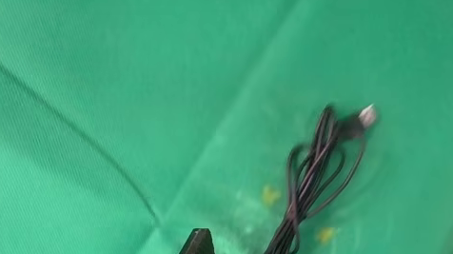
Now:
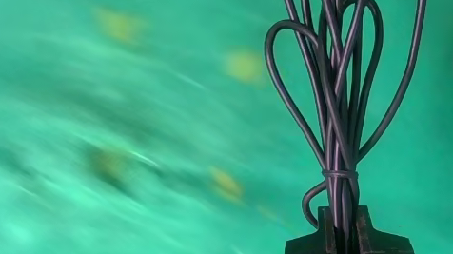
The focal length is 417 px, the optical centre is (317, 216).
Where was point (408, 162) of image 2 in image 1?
out of view
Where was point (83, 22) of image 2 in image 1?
[255, 187]
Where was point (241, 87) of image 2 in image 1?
[322, 245]
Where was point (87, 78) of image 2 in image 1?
[242, 217]
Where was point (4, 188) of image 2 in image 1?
out of view
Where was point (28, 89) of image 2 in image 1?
[209, 214]
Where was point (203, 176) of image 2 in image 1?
out of view
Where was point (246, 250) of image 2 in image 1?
out of view
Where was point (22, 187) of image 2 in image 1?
out of view
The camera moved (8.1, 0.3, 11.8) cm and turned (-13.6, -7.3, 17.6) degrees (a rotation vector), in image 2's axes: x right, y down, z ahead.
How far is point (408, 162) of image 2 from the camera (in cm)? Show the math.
In image 1: out of view, so can't triangulate
Depth by eye ≈ 26.7 cm
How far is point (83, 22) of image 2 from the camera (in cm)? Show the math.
In image 1: (255, 187)
Lens distortion: small
With the camera's turn undone = (255, 187) rotated by (13.6, 7.3, -17.6) degrees = (285, 99)
Parallax in x = 285 - 83 = 202 px
Pixels from centre = 285 - 317 = -32 px
Depth = (focal length * move right - pixels from centre * move ahead) / parallax = (417 * 8.1 - (-32) * 11.8) / 202 = (3377.7 - (-377.6)) / 202 = 3755.3 / 202 = 18.6 cm
